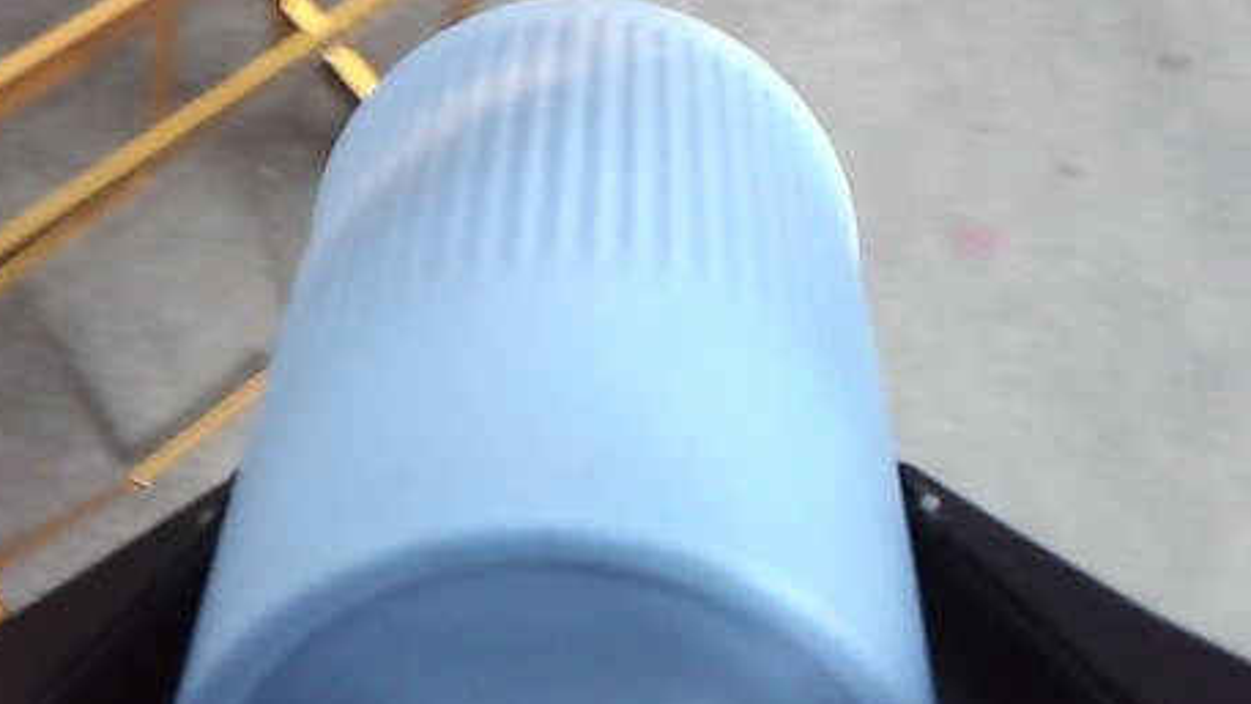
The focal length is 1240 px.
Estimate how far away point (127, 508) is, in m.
0.273
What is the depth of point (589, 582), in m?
0.083
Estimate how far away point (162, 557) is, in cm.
10.9
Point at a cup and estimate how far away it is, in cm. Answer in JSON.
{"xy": [576, 425], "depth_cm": 8.9}
